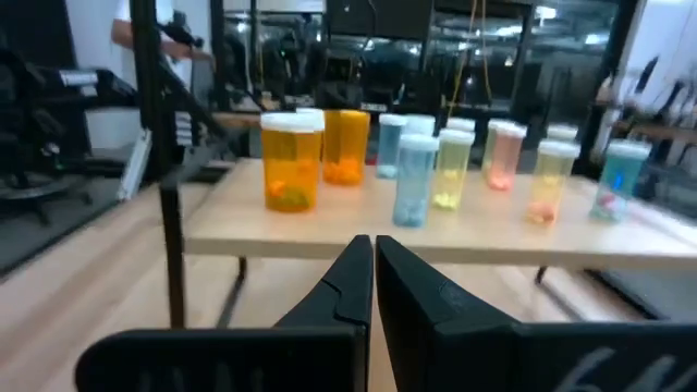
Do you know how wide the blue bottle at pixel (417, 145) is?
A) 0.9 in B) 0.4 in
Answer: A) 0.9 in
How long is the blue bottle at pixel (417, 145)?
A) 1.5 in B) 0.8 in C) 0.5 in D) 2.6 in
Answer: D) 2.6 in
Which is nearer to us in this shot, the white cap at pixel (627, 148) or the blue bottle at pixel (417, 145)?
A) the white cap B) the blue bottle
Answer: B) the blue bottle
